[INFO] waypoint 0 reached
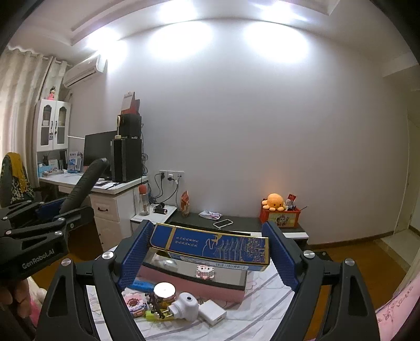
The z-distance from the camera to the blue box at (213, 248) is 0.09m.
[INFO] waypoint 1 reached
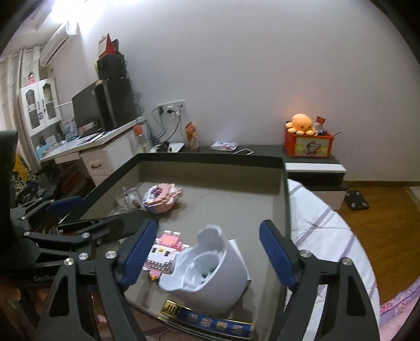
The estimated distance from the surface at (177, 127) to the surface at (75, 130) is 1.35m.
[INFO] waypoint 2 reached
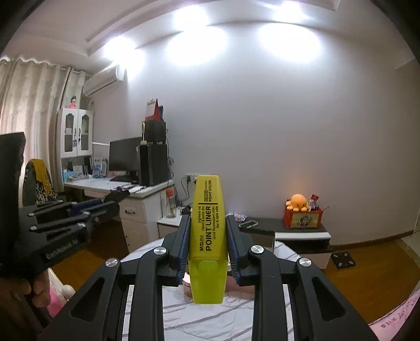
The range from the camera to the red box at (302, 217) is 1.12m.
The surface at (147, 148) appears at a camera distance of 1.27m.
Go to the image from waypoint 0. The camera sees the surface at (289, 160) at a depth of 1.30m.
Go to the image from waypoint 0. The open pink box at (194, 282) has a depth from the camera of 0.29m.
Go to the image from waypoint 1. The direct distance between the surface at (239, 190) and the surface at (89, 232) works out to 0.21m.
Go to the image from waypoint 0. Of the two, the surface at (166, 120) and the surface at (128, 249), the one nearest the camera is the surface at (128, 249).
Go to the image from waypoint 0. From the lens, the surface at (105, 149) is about 1.35m away.
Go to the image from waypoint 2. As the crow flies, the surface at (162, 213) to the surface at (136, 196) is 0.34m.
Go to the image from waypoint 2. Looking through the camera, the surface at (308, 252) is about 0.96m away.
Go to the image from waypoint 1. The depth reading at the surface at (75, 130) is 1.38m.
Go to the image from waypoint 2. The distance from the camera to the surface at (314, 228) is 1.09m.
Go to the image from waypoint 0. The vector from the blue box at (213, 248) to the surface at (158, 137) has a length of 1.48m.
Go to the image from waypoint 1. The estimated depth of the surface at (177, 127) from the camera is 1.21m.
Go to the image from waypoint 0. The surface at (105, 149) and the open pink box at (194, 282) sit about 1.53m from each other.
